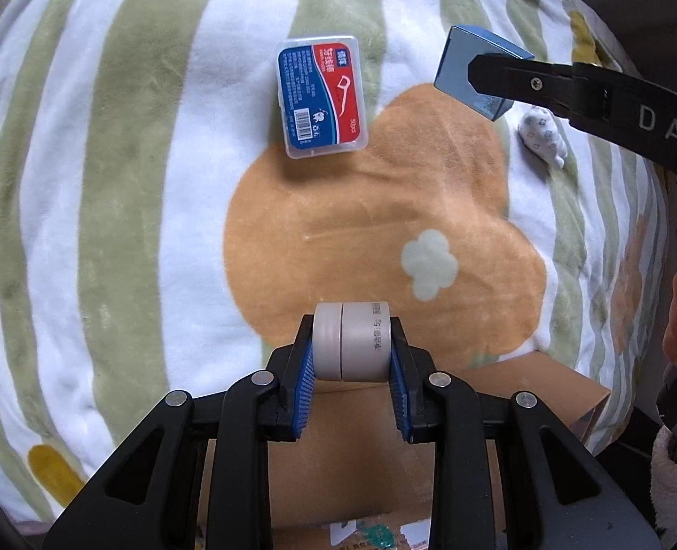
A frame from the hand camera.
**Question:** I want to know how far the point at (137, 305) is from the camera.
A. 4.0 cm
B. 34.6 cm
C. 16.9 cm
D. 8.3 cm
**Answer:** C. 16.9 cm

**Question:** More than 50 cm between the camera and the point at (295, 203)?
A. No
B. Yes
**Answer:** A. No

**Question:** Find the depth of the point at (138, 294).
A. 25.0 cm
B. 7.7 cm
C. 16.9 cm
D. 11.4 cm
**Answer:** C. 16.9 cm

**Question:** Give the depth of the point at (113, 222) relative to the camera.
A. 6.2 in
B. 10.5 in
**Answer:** A. 6.2 in

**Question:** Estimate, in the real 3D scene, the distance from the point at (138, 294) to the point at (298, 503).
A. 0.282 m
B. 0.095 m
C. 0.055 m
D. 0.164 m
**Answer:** D. 0.164 m

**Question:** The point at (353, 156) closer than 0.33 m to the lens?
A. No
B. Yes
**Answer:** B. Yes

